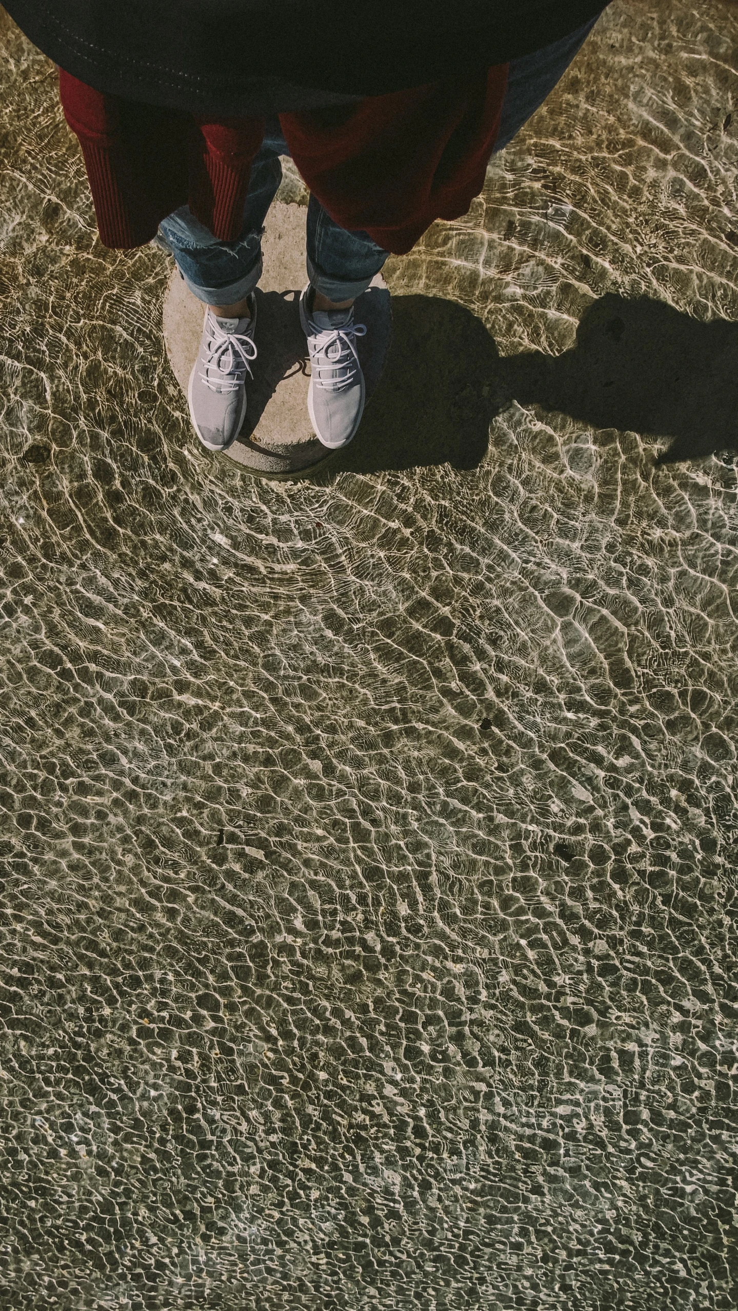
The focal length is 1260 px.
Question: For the concrete stepping stone and the red knit sweater, which is farther from the camera?
Answer: the concrete stepping stone

Question: In this picture, how far from the camera is the surface at <284, 288>? Answer in feet.
Answer: around 6.9 feet

Question: What is the true 3D distance from the red knit sweater at <326, 151> to the white sneaker at <333, 372>? Answer in feet.
Answer: around 2.5 feet

Question: What's the depth of the white sneaker at <333, 372> in this frame? Answer in feet.
Answer: around 6.6 feet

Question: Determine whether the rolled jeans cuff at <230, 290> is located at a distance greater than 3 feet from the camera. (yes/no)
Answer: yes

